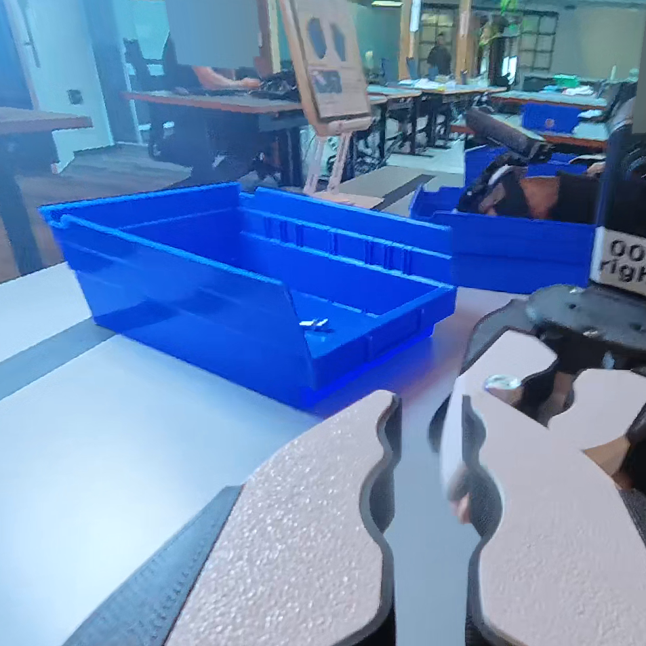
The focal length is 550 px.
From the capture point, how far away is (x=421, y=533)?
290 mm

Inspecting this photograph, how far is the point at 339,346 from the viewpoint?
15.78 inches

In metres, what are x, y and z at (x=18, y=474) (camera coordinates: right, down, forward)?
(-0.180, 0.097, 0.365)

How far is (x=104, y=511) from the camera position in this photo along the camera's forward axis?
32.8cm

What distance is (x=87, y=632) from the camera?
2.76 inches

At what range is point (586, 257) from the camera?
2.133 ft

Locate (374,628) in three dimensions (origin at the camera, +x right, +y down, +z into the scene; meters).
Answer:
(0.006, 0.039, 0.064)

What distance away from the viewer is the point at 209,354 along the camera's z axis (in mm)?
468

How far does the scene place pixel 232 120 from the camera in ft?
11.505

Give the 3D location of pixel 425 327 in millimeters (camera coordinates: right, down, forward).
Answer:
(95, 6, 491)

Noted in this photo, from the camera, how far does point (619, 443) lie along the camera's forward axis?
0.164 metres

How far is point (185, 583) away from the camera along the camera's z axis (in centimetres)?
7.6
